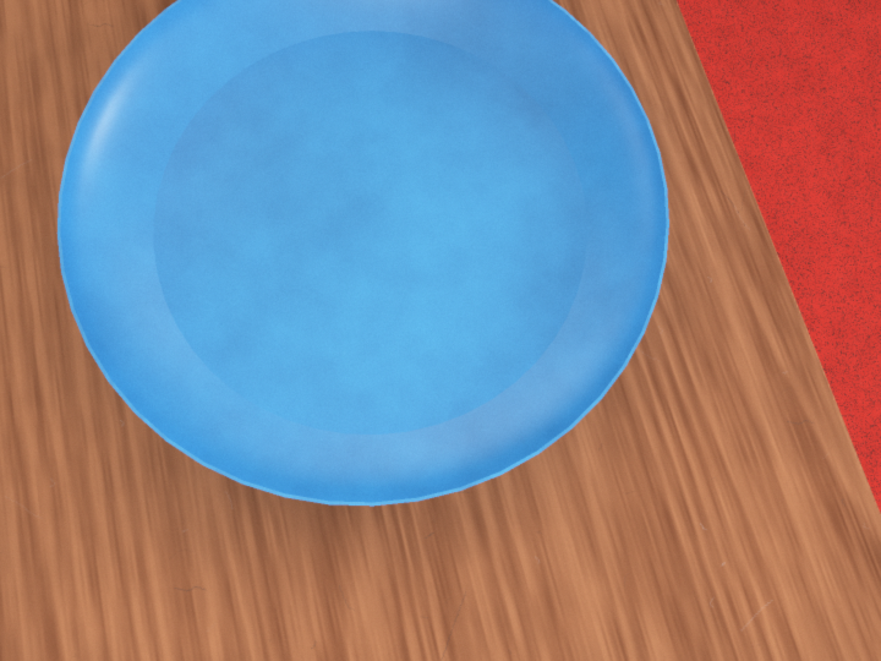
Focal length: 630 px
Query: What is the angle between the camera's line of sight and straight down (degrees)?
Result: 14 degrees
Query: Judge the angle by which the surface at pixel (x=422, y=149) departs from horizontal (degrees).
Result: 0 degrees
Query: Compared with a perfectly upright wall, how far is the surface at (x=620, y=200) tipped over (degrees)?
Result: 52 degrees
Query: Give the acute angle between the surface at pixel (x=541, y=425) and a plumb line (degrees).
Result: 43 degrees
